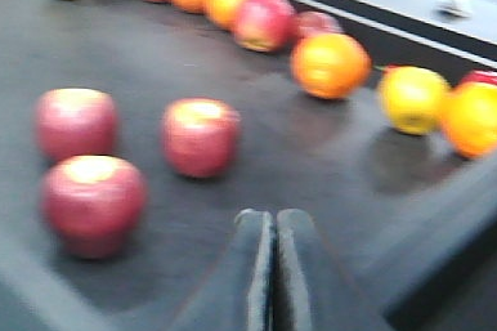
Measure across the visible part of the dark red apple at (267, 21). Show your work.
Actual size ≈ 9.6 cm
Edges: (234, 21), (295, 21)
Apparent size = 295 − 234 = 61 px
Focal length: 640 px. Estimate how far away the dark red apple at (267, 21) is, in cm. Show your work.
Distance = focal length × actual size / apparent size = 640 × 9.6 / 61 = 100.7 cm
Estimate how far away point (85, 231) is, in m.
0.484
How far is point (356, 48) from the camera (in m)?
0.869
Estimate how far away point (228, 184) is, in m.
0.648
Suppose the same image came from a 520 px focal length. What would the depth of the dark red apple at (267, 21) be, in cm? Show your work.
Distance = focal length × actual size / apparent size = 520 × 9.6 / 61 = 81.8 cm
